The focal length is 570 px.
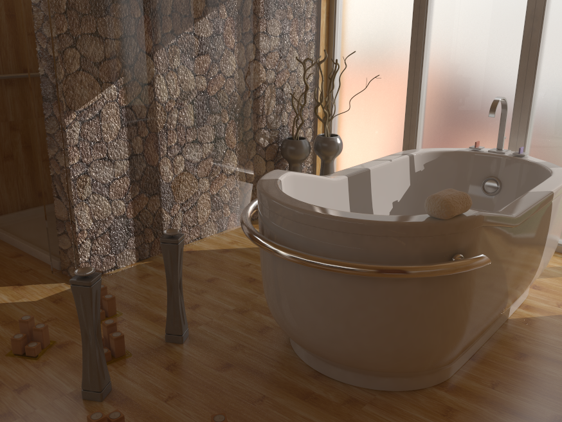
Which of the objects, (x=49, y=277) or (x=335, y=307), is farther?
(x=49, y=277)

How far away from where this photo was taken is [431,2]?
3544 millimetres

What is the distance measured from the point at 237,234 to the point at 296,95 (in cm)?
105

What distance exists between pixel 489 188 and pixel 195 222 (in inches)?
65.9

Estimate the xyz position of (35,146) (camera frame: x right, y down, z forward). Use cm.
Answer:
(-166, -43, 381)

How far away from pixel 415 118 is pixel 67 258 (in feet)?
7.58

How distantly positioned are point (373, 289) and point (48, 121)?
1.76 meters

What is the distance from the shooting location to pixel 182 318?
7.70 feet

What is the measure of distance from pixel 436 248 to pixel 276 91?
7.21 ft

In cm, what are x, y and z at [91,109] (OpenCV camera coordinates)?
(-90, -49, 269)

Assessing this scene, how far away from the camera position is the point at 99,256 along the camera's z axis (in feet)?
9.54

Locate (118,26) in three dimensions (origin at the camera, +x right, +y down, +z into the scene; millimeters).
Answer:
(-781, -889, 2712)

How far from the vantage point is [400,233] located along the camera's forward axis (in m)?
1.73

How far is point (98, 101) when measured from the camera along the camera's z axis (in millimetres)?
2711

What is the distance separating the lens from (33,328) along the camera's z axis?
2273 millimetres

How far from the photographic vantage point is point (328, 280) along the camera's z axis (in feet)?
6.06

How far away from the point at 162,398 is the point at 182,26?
1926mm

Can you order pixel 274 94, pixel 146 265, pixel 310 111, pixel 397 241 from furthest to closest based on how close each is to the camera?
pixel 310 111 > pixel 274 94 > pixel 146 265 > pixel 397 241

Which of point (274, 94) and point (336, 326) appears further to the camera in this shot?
point (274, 94)

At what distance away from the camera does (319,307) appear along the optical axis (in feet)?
6.25

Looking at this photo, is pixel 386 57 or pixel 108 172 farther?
pixel 386 57

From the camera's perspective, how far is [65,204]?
273cm

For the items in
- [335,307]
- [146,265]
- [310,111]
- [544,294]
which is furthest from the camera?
[310,111]
